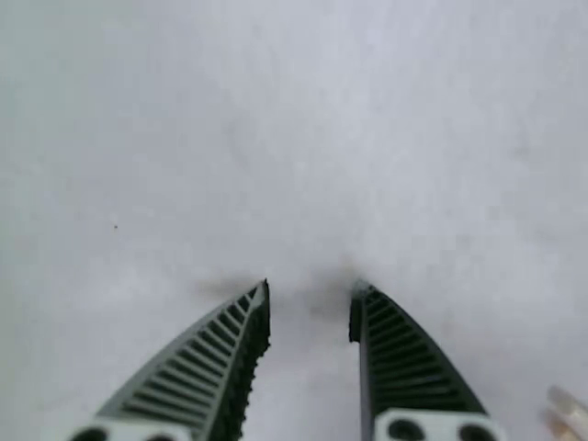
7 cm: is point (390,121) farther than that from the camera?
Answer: Yes.
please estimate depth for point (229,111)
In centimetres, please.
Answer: Roughly 11.4 cm.
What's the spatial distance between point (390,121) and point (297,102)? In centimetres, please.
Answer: Close to 2.5 cm.
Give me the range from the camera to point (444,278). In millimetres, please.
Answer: Point (444,278) sits about 126 mm away.
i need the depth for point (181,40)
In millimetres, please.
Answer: Depth: 109 mm.
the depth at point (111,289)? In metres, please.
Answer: I'd say 0.129 m.
